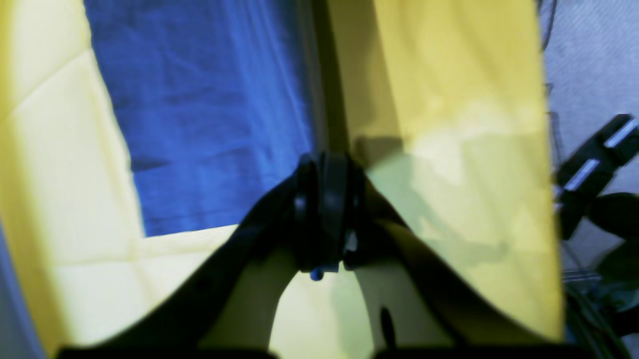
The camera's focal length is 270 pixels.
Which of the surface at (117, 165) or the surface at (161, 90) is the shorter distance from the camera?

the surface at (161, 90)

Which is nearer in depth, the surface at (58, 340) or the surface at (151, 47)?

the surface at (151, 47)

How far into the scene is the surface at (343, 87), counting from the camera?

193 mm

